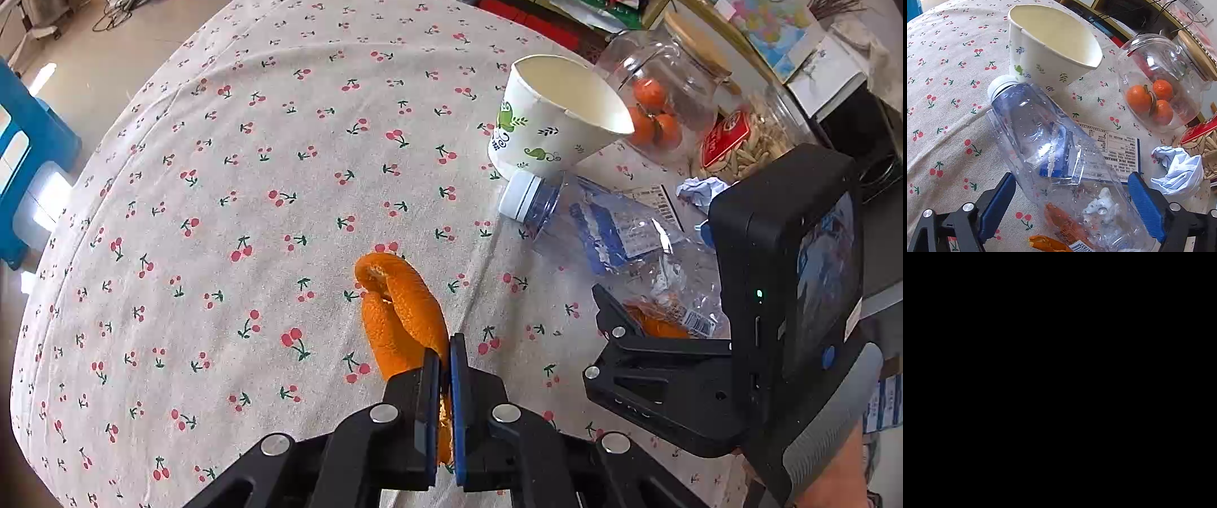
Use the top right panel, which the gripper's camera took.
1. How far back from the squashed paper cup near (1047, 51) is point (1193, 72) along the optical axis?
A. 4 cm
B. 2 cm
A.
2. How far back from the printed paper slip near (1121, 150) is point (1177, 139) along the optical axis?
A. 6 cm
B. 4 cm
A.
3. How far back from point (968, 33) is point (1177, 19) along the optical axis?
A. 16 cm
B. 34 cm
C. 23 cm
C.
